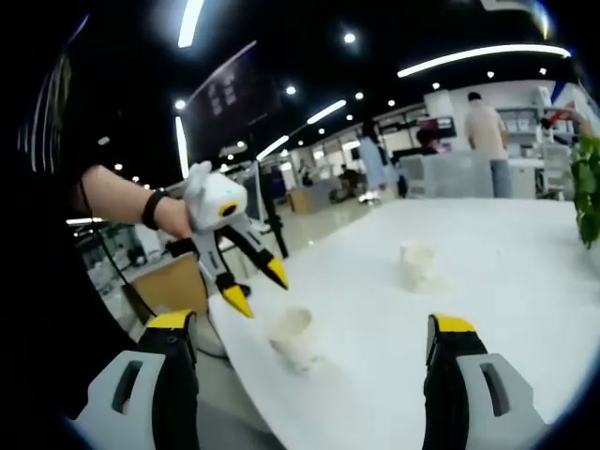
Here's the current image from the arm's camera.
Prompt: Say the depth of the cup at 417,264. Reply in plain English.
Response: From the viewpoint of this photo, the cup at 417,264 is 34.5 centimetres away.

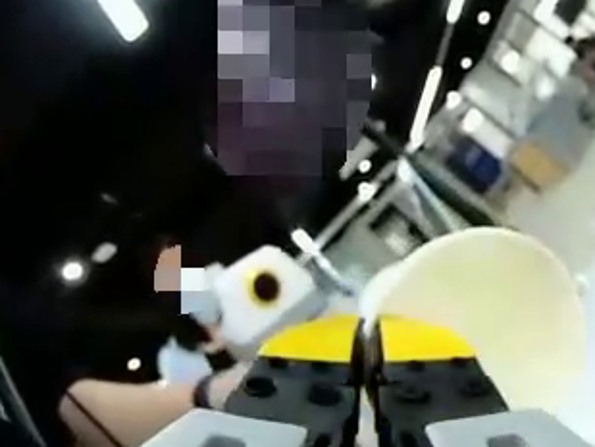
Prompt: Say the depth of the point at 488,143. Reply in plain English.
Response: From the viewpoint of this photo, the point at 488,143 is 528.4 centimetres away.

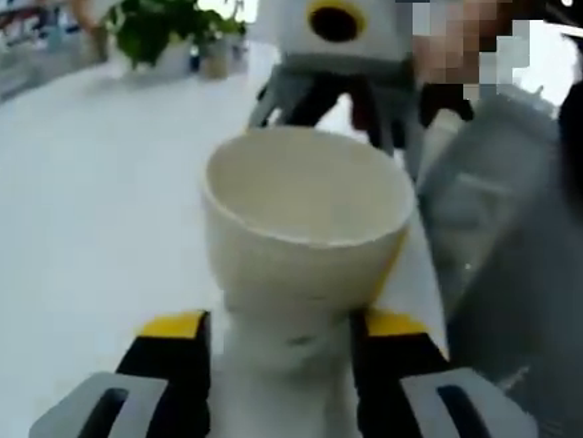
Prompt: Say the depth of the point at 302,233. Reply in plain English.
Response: From the viewpoint of this photo, the point at 302,233 is 13.1 centimetres away.

